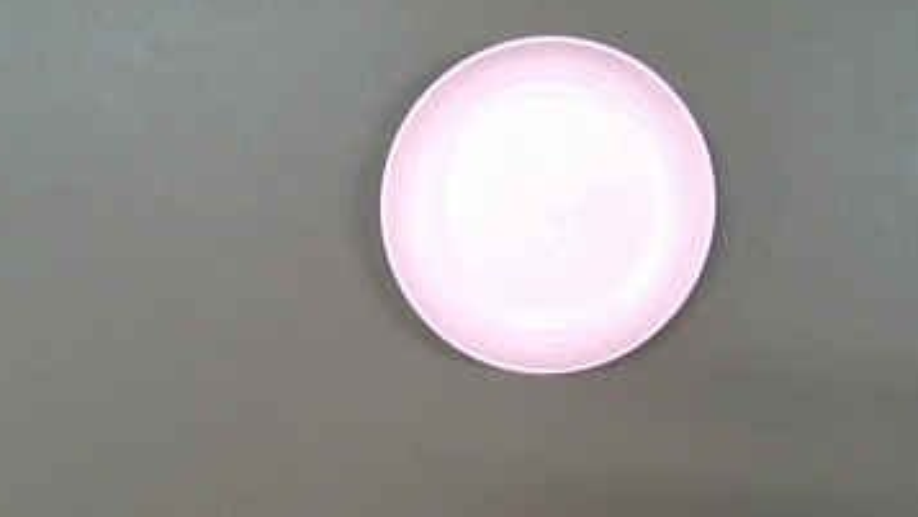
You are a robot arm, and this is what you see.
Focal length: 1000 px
Please work out how wide the pink plate near (549, 199) is. (Unit: m) Roughly is fine. Format: JSON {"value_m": 0.20}
what is distance of the pink plate near (549, 199) to the camera
(Unit: m) Roughly is fine. Format: JSON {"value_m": 0.61}
